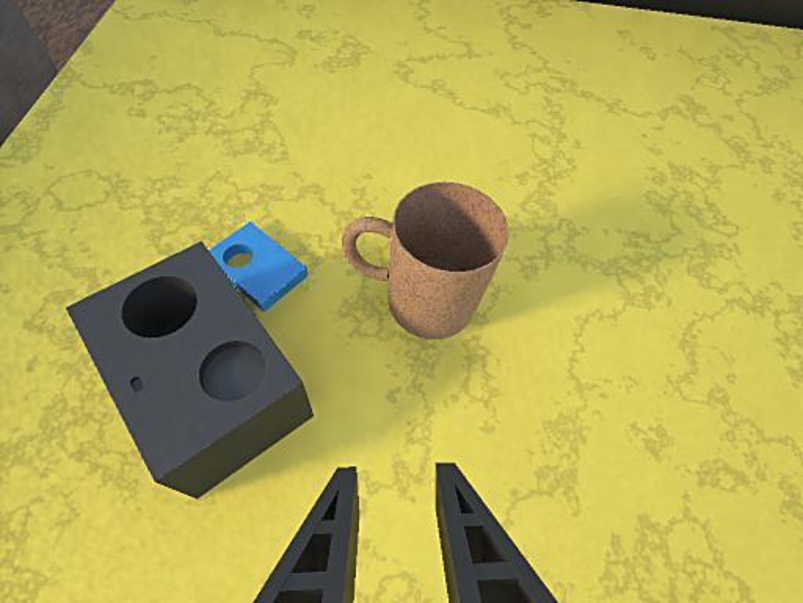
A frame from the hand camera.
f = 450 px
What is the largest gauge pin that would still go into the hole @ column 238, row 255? Approx. 2 centimeters
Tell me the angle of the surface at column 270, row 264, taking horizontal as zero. Approx. 0°
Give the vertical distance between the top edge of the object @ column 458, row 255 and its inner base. Approx. 8 centimeters
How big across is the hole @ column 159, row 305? Approx. 4 centimeters
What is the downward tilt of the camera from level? Approx. 59°
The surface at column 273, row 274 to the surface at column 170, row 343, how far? Approx. 11 centimeters
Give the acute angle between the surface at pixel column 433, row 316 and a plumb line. Approx. 1°
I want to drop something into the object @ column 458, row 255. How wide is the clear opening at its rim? Approx. 7 centimeters
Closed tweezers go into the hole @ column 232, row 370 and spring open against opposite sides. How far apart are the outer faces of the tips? Approx. 4 centimeters
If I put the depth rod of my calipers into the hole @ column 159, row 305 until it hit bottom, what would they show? Approx. 5 centimeters
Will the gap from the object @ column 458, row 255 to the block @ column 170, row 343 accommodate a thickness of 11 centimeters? No
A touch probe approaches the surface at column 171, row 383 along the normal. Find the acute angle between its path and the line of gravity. Approx. 0°
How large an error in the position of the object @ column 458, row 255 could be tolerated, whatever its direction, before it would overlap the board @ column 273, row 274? Approx. 4 centimeters
